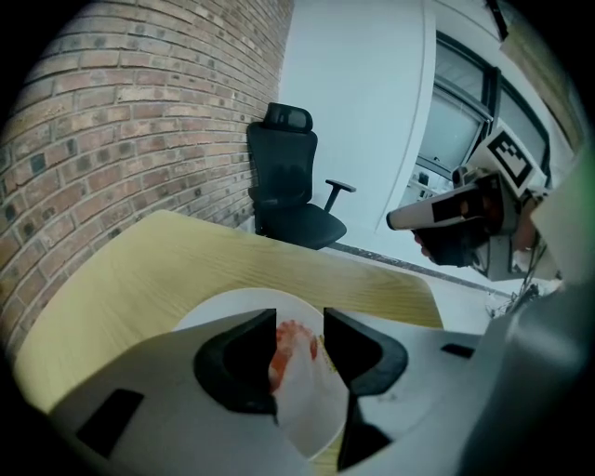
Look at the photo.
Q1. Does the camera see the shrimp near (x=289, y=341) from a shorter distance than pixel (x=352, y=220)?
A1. yes

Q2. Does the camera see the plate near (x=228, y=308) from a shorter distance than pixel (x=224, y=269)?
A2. yes

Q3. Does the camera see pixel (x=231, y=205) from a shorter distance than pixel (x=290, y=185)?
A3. yes

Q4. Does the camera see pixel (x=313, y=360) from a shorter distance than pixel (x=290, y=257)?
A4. yes

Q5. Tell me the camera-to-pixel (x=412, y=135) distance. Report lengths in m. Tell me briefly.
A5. The depth of pixel (x=412, y=135) is 0.729 metres.

